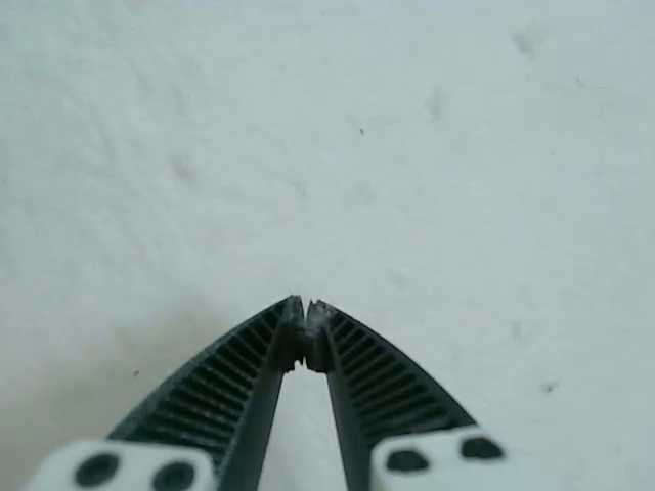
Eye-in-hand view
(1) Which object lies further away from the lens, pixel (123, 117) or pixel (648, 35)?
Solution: Pixel (648, 35).
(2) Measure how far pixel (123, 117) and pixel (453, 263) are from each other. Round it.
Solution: 17 centimeters.
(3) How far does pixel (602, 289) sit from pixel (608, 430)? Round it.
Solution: 7 centimeters.
